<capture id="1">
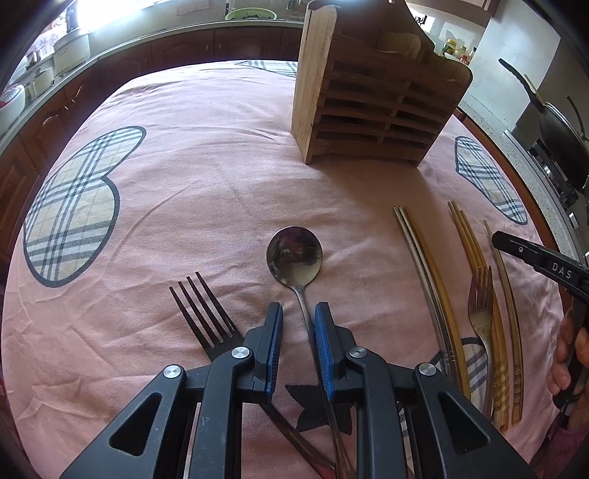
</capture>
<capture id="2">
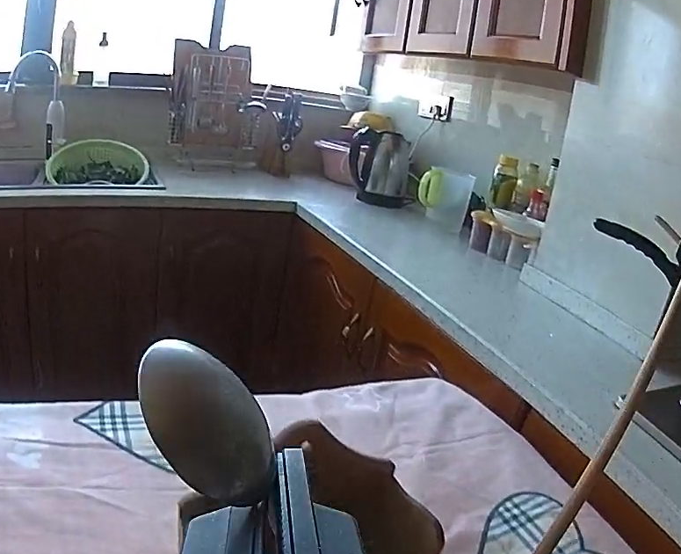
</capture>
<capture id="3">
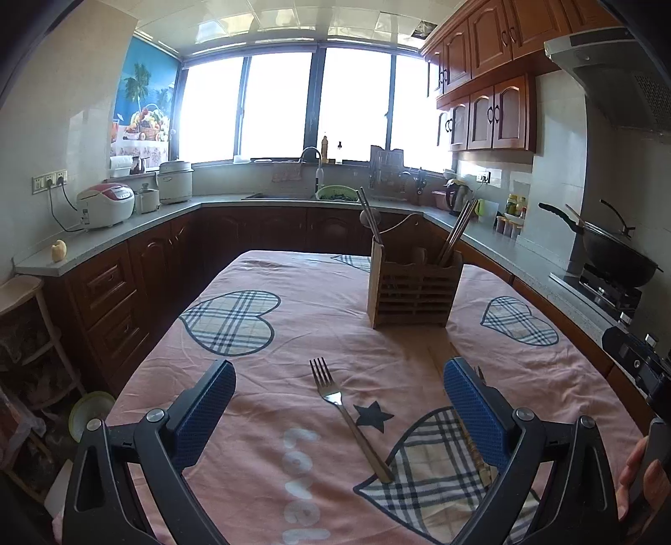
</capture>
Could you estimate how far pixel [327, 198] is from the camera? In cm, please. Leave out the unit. 189.6
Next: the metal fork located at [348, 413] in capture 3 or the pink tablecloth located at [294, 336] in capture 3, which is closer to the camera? metal fork
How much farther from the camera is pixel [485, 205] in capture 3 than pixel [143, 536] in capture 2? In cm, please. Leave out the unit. 107.0
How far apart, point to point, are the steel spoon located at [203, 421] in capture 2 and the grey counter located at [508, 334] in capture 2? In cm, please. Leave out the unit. 87.8
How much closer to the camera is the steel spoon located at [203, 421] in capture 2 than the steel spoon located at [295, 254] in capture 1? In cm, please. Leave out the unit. 5.6
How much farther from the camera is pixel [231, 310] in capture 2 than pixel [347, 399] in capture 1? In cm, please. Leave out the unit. 128.5
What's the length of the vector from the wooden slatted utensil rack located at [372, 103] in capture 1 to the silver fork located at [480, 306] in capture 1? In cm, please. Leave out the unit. 20.9
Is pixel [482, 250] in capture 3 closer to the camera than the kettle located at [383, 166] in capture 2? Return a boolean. True
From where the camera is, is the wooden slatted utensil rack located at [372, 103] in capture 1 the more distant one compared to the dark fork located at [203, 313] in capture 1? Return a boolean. True
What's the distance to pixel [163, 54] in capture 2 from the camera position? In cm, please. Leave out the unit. 172.5
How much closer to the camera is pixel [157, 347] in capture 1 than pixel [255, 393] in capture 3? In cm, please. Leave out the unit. 19.4
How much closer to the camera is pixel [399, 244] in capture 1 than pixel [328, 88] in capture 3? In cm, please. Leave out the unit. 152.3
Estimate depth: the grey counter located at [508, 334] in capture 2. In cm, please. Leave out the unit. 91.7
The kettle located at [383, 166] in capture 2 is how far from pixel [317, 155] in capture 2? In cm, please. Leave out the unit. 36.5
